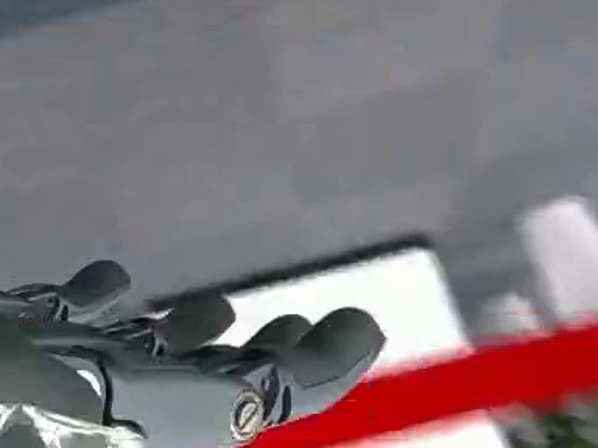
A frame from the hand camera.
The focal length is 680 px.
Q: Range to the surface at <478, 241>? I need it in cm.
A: about 222.2 cm
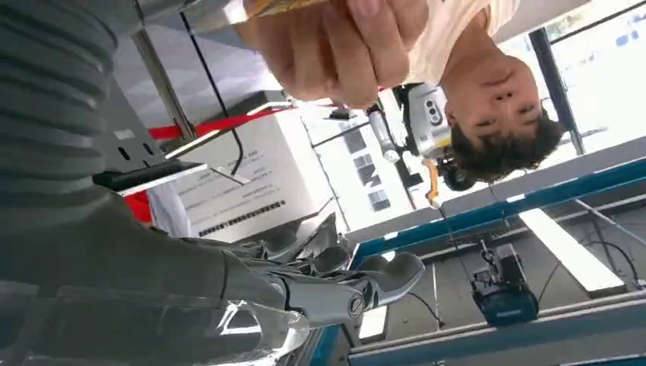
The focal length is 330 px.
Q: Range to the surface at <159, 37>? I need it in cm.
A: about 237.5 cm
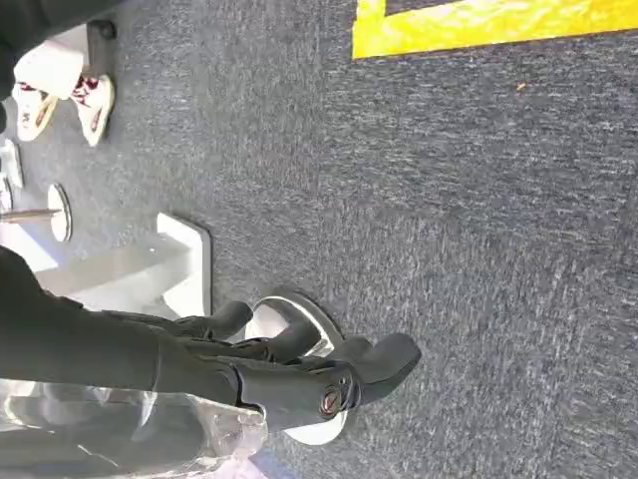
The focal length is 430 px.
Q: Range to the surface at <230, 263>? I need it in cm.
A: about 114.4 cm
